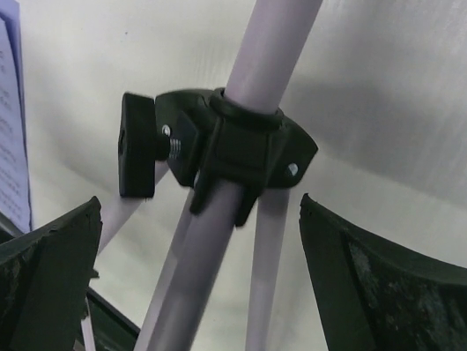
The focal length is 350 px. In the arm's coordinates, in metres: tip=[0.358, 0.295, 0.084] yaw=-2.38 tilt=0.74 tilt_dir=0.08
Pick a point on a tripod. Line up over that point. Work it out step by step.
Tripod: at (230, 146)
Where the gripper would land: (269, 157)
Offset right in the image ≈ 0.027 m (measured parallel to the ground, though from here the point appears left of the landing spot)
Offset up in the image ≈ 0.041 m
Image right, in the arm's axes = (cos(yaw), sin(yaw)) = (cos(-2.38), sin(-2.38)) = (-0.724, -0.690)
Image up, in the arm's axes = (-sin(yaw), cos(yaw)) = (0.690, -0.724)
Move = offset right · image right + offset up · image up = 0.027 · (-0.724, -0.690) + 0.041 · (0.690, -0.724) = (0.009, -0.048) m
New position = tip + move = (0.358, 0.295) + (0.009, -0.048) = (0.367, 0.247) m
Length of the move = √(0.009² + (-0.048)²) = 0.049 m
Lined up to begin with (within 0.02 m)? 0.049 ≥ 0.02, so no
